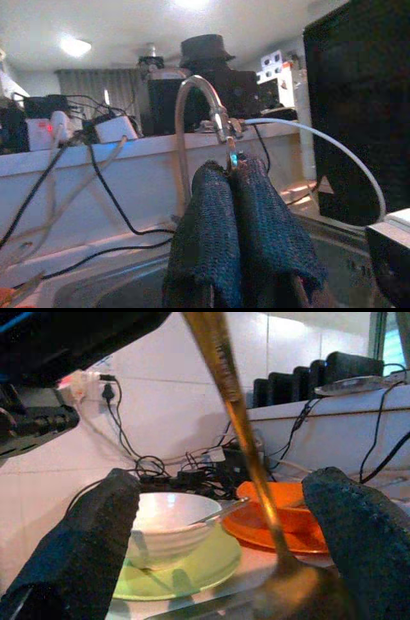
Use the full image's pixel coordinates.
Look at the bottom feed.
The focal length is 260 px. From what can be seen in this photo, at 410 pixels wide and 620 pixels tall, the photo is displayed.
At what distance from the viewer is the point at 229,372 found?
78 millimetres

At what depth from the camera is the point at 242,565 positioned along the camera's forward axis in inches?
12.03

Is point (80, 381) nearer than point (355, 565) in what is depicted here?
No

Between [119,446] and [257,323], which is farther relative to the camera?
[257,323]

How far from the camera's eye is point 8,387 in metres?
0.09

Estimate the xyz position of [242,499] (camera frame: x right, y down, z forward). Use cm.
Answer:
(3.4, 3.3, 23.3)

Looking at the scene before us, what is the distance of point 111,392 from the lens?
28.07 inches

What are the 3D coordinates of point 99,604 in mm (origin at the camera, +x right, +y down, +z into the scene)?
(-27, 37, 67)

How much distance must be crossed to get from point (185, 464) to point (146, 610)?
65.4 centimetres

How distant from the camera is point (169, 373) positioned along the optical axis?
2.683ft

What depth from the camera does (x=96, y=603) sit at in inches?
2.58

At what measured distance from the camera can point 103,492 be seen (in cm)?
8.1

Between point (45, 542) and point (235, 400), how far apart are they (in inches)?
2.60

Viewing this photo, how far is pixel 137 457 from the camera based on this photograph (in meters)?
0.81

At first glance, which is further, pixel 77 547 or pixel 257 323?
pixel 257 323

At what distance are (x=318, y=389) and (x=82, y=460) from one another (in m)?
0.65

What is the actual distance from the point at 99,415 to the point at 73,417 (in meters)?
0.68
